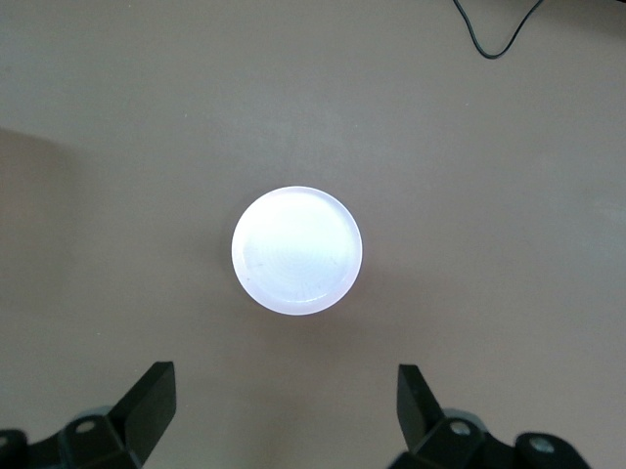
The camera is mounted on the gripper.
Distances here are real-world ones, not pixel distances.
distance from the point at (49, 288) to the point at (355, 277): 0.456 m
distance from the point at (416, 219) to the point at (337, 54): 0.258 m
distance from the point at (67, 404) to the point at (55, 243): 0.251 m
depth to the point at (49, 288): 0.560 m
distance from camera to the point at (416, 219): 0.554 m
